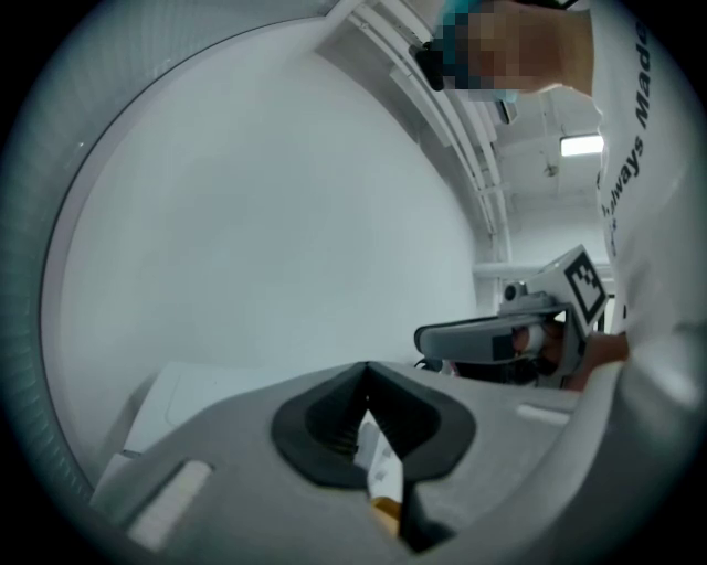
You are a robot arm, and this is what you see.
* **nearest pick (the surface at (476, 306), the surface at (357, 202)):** the surface at (357, 202)
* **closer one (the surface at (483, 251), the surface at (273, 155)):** the surface at (273, 155)
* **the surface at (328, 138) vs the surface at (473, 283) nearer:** the surface at (328, 138)
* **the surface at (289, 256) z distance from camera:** 51.7cm
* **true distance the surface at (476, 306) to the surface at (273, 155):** 320.0cm
